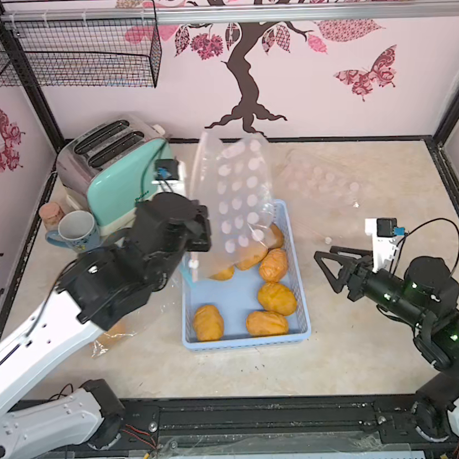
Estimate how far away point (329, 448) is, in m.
0.731
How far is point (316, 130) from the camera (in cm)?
124.5
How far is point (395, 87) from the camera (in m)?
1.164
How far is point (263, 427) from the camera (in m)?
0.763
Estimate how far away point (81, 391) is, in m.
0.641
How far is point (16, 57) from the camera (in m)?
0.991
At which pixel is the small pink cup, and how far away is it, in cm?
(51, 213), 92.7 cm
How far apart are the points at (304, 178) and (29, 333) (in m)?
0.827
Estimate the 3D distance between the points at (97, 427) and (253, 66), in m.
0.879
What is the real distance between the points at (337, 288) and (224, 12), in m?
0.675
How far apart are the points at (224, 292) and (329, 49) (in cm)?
67.7
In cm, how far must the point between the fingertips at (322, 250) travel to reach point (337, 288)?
9.1
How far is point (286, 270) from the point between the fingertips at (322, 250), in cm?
21.0
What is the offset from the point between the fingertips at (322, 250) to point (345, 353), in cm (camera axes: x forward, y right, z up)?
9.3, 6.9, -23.2
